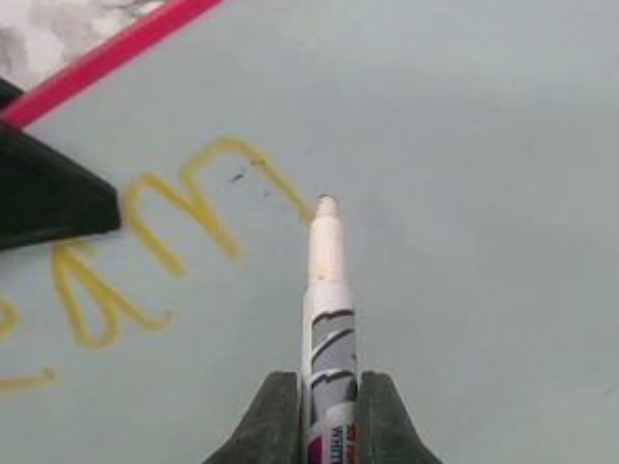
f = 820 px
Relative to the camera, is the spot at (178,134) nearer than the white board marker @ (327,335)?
no
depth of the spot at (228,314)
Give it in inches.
around 9.6 in
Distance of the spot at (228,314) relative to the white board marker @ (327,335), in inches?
around 4.0 in
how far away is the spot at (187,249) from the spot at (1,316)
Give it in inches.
around 2.2 in
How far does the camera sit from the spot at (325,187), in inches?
around 9.0 in
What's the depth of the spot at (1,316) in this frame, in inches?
around 9.2 in
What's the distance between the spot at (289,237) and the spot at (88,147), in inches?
around 2.3 in
